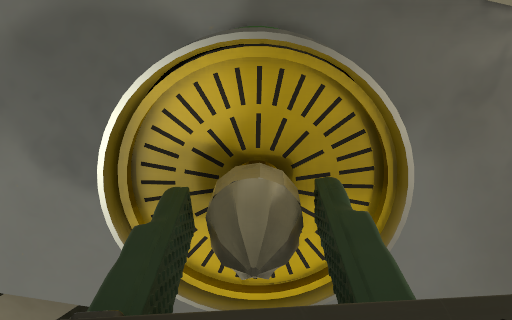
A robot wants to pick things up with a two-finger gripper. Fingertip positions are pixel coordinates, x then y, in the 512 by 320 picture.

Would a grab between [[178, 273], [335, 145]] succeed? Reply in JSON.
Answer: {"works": true}

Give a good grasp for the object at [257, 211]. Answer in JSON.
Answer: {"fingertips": [[177, 209], [332, 213]]}

